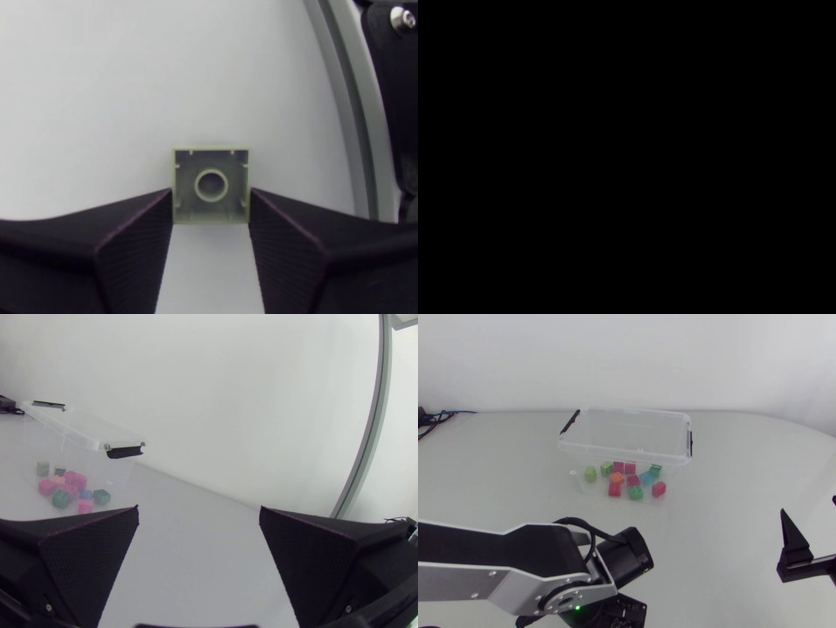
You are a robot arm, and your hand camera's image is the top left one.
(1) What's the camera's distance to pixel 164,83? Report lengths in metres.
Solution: 0.122 m
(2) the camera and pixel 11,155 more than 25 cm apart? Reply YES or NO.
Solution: NO
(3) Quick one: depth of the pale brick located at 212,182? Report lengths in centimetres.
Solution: 10.5 cm
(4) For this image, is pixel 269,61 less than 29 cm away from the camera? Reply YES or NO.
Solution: YES
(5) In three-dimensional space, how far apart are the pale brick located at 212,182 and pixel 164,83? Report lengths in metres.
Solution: 0.053 m
